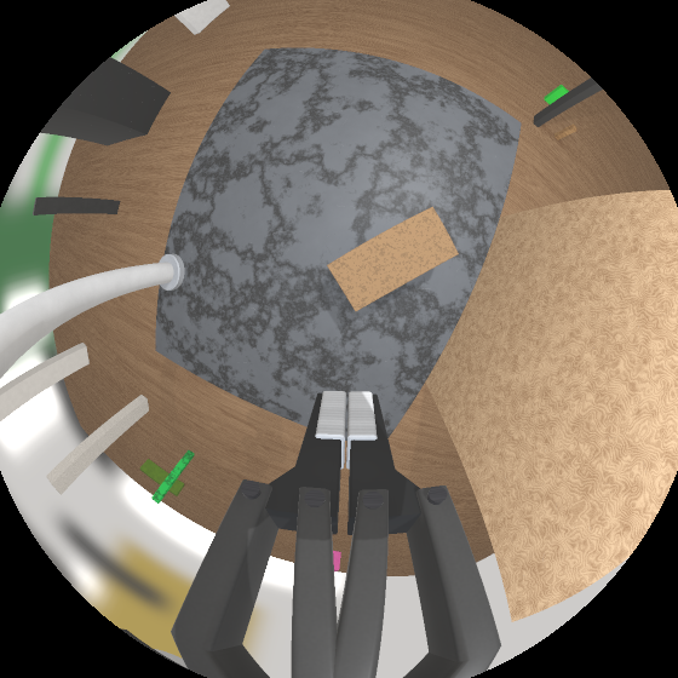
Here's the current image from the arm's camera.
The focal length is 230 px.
The depth at the box at x=392, y=258 is 0.304 m.
The depth at pixel x=241, y=432 is 1.395 m.
The depth at pixel x=260, y=452 is 1.440 m.
The depth at pixel x=113, y=420 is 1.054 m.
The depth at pixel x=556, y=308 is 0.425 m.
The depth at pixel x=503, y=418 is 0.515 m.
